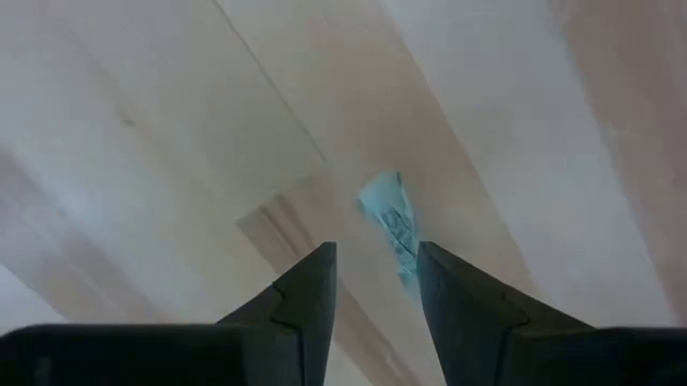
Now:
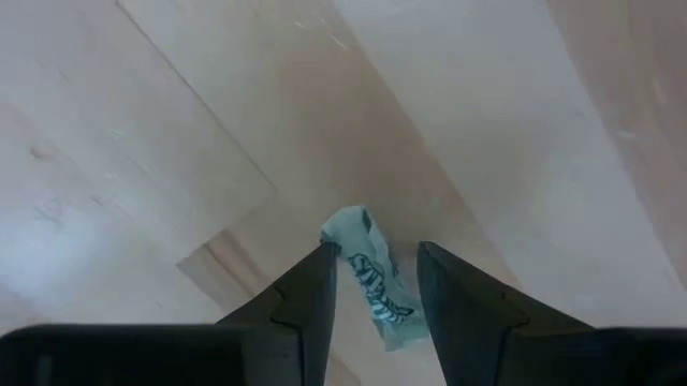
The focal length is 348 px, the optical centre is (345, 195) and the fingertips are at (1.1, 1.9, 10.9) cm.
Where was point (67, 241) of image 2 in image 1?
[138, 198]
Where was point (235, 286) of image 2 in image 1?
[284, 245]
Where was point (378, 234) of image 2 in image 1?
[406, 195]
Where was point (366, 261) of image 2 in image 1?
[397, 216]
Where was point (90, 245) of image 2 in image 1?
[156, 202]
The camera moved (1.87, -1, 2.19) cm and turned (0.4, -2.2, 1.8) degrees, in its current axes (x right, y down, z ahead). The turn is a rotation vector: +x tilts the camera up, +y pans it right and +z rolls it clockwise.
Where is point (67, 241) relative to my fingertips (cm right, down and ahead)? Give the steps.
Same point in image 1: (138, 198)
Lens distortion: small
Without the rotation = (138, 198) rotated by (-0.4, 2.2, -1.8) degrees = (156, 206)
Disparity in x = 156 - 67 = 89 px
Pixels from centre = 156 - 345 = -189 px
Depth = (focal length * move right - pixels from centre * move ahead) / disparity = (348 * 1.87 - (-189) * 2.19) / 89 = (650.76 - (-413.91)) / 89 = 1064.67 / 89 = 12.0 cm
Right of the camera = (x - centre x) * depth / focal length = (67 - 345) * 12.0 / 348 = -9.6 cm
Down from the camera = (y - centre y) * depth / focal length = (241 - 195) * 12.0 / 348 = 1.6 cm
Offset = (right, down, depth) - fingertips = (-9.6, 1.6, 12.0) - (1.1, 1.9, 10.9) = (-10.7, -0.3, 1.1) cm
If I closed now, would that point be between the fingertips? no
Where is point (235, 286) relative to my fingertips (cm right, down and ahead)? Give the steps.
Same point in image 1: (284, 245)
Lens distortion: small
Without the rotation = (284, 245) rotated by (-0.4, 2.2, -1.8) degrees = (299, 249)
Disparity in x = 299 - 235 = 64 px
Pixels from centre = 299 - 345 = -46 px
Depth = (focal length * move right - pixels from centre * move ahead) / disparity = (348 * 1.87 - (-46) * 2.19) / 64 = (650.76 - (-100.74)) / 64 = 751.5 / 64 = 11.7 cm
Right of the camera = (x - centre x) * depth / focal length = (235 - 345) * 11.7 / 348 = -3.7 cm
Down from the camera = (y - centre y) * depth / focal length = (286 - 195) * 11.7 / 348 = 3.1 cm
Offset = (right, down, depth) - fingertips = (-3.7, 3.1, 11.7) - (1.1, 1.9, 10.9) = (-4.8, 1.2, 0.8) cm
If I closed now, would that point be between the fingertips? maybe
